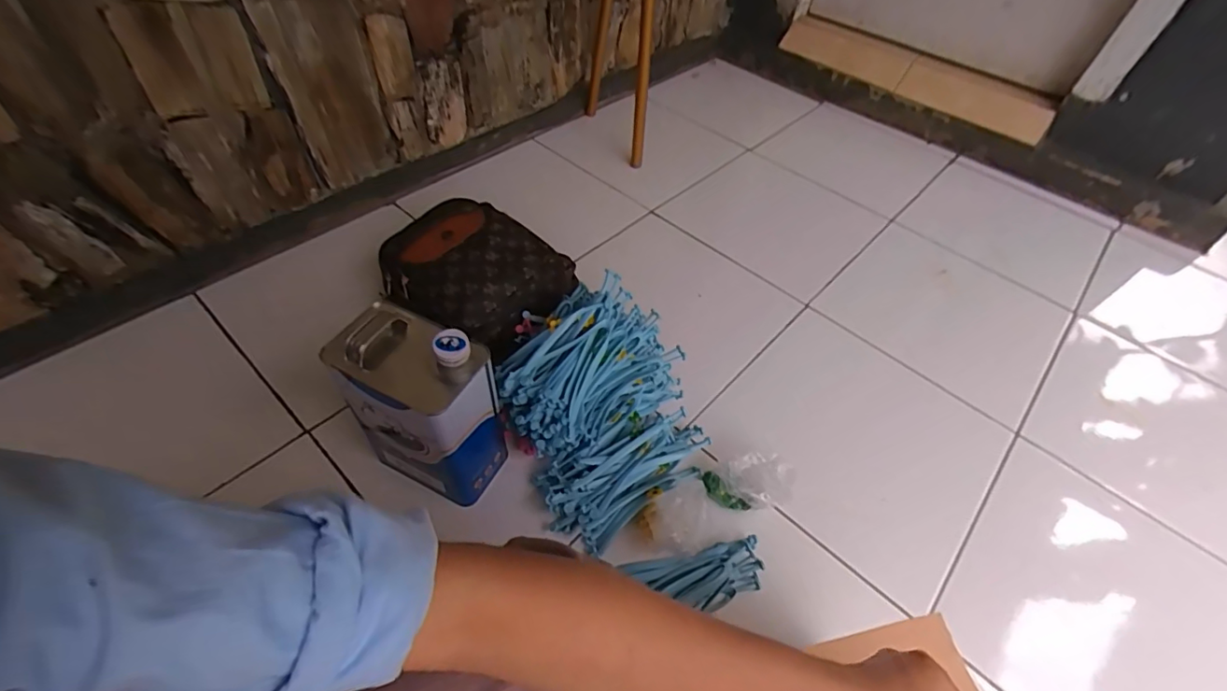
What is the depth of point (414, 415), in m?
0.61
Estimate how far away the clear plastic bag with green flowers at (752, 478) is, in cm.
75.0
